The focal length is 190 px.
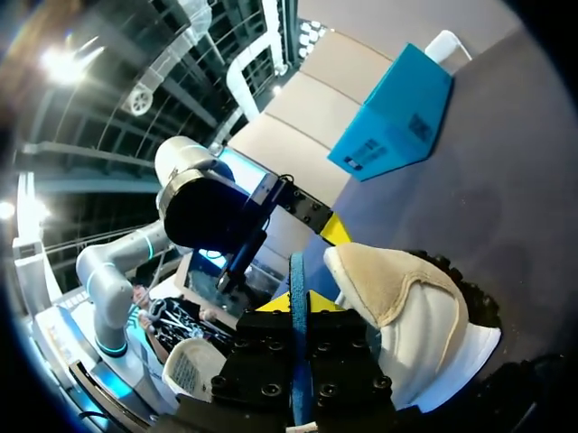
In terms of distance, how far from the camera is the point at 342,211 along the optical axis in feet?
2.043

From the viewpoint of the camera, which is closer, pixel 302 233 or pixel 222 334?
pixel 222 334

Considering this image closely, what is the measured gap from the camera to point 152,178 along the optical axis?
380.0 cm

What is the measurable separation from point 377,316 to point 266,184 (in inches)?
5.40

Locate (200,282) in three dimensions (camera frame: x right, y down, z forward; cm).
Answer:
(-137.5, 82.9, 223.5)

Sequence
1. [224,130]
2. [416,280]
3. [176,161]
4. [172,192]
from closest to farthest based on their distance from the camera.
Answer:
[416,280], [172,192], [176,161], [224,130]

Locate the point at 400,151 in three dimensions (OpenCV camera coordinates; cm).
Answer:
(18.5, -13.3, 30.5)

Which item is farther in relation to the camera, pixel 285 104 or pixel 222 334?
pixel 285 104

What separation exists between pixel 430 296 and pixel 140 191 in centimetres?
552.8

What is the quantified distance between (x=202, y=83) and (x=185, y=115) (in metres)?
0.964

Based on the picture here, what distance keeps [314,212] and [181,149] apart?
0.234 meters

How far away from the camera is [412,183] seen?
282mm

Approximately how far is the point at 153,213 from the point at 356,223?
19.563 feet

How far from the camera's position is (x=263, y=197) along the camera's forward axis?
0.541 ft

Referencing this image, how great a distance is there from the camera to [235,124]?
16.303ft

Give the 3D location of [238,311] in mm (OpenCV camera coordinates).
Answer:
(-857, 1220, 2281)

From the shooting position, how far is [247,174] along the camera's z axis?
1767 millimetres

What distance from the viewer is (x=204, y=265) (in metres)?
2.214

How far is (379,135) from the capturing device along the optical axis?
0.306 m

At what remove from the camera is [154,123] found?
3.039 meters

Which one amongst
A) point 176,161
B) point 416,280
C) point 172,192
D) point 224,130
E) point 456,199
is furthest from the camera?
point 224,130

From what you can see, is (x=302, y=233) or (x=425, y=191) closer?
(x=425, y=191)

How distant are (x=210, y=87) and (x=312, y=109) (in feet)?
12.144
